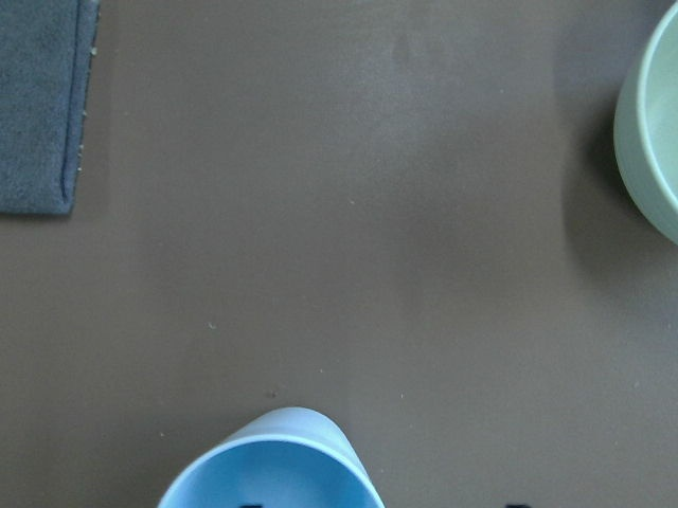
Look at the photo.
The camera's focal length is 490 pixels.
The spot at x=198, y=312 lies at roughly 24.1 centimeters from the camera.
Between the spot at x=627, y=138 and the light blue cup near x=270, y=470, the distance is 21.7 centimeters.
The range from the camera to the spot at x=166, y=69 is 25.2 centimeters.
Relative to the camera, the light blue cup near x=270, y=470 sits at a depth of 23.3 centimeters.
